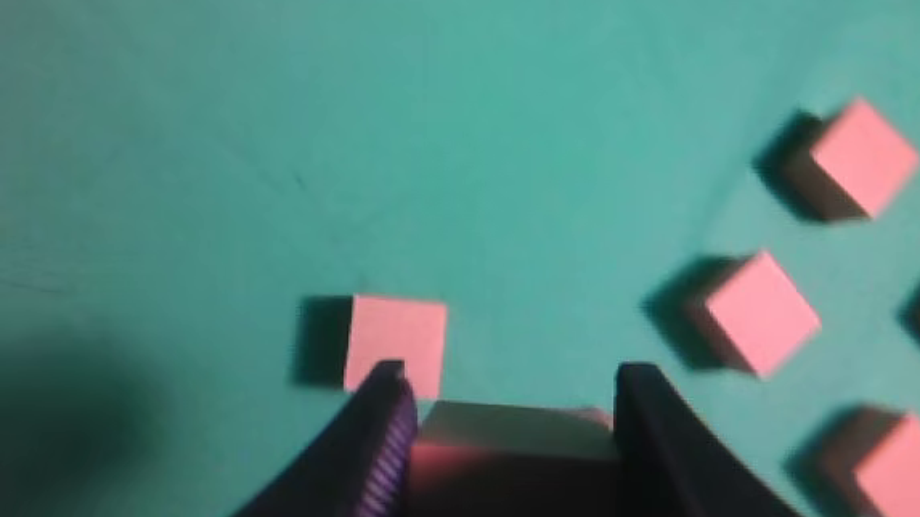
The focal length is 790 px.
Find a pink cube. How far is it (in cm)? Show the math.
Pixel: (755, 318)
Edges: (723, 277), (787, 357)
Apparent size = sqrt((787 - 723)^2 + (357 - 277)^2) = 102 px
Actual size: about 3.4 cm
Distance from the camera = focal length * actual size / apparent size = 790 * 3.4 / 102 = 26.3 cm
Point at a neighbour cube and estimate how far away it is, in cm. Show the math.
Pixel: (511, 503)
Edges: (408, 500), (615, 505)
Apparent size = sqrt((615 - 408)^2 + (505 - 500)^2) = 207 px
Actual size: about 2.7 cm
Distance from the camera = focal length * actual size / apparent size = 790 * 2.7 / 207 = 10.3 cm
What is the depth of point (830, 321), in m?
0.305
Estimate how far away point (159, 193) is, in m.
0.284
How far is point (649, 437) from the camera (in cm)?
9.4
